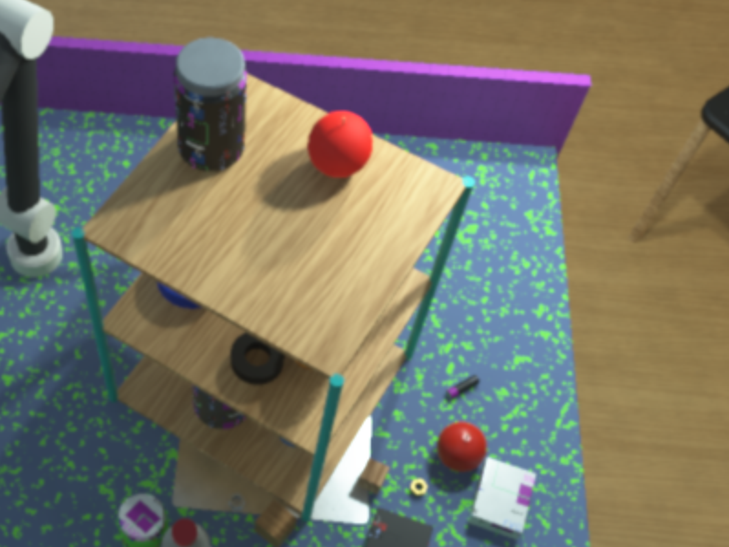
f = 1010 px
Which is the more distant of point <377, 375> and point <159, 171>?
a: point <159, 171>
b: point <377, 375>
b
What distance is the jar seen at <143, 529> from the camera at?
a: 6.0 feet
b: 9.3 feet
c: 3.9 feet
c
If you measured straight from point <159, 171> to the jar seen at <143, 529> with a ruler, what would you get?
a: 0.8 feet
b: 1.4 feet
b
Find the distance between point <649, 544> and the camera.
a: 7.0 feet
b: 18.0 feet
c: 11.2 feet
d: 28.7 feet
a
how far point <388, 251> from point <377, 375>
a: 0.9 feet
b: 1.4 feet
b
distance camera point <472, 222>
a: 11.3 feet
b: 2.5 feet
c: 24.0 feet
d: 5.3 feet
d
Is distance camera to point <527, 494> smaller than 2 feet?
a: No
b: Yes
a
Could you estimate how far point <371, 313> is from the camera?
a: 3.4 feet
b: 1.0 feet
c: 2.2 feet
d: 1.5 feet
a
